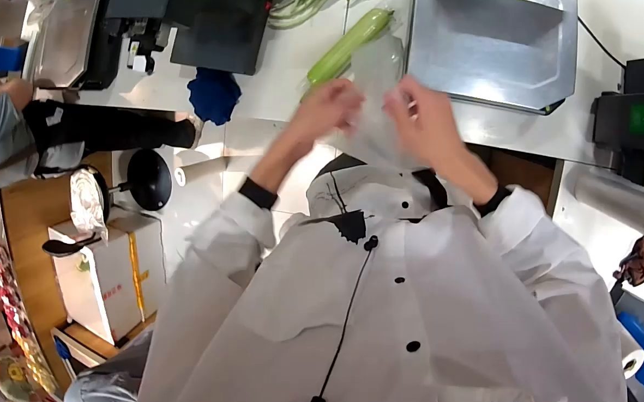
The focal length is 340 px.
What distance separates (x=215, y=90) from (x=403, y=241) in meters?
0.612

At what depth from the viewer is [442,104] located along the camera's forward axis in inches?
14.81

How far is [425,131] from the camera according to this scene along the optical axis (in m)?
0.376

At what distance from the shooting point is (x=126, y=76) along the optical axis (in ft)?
2.865

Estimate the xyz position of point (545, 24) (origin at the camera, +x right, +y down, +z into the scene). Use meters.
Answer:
(0.446, -0.347, 0.492)

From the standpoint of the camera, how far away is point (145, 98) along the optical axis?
33.98 inches

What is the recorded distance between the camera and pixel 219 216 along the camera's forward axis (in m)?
0.414

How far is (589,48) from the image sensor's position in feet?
1.906

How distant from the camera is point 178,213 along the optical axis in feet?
5.915

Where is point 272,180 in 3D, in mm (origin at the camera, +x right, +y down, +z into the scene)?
(-63, -26, 427)

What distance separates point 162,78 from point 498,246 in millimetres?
932

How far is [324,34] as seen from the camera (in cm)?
72.4

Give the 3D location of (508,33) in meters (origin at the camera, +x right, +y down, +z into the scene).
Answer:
(0.363, -0.323, 0.521)

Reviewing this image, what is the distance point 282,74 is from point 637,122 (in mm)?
836

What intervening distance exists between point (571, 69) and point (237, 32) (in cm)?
75.4

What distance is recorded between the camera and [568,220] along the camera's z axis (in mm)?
718
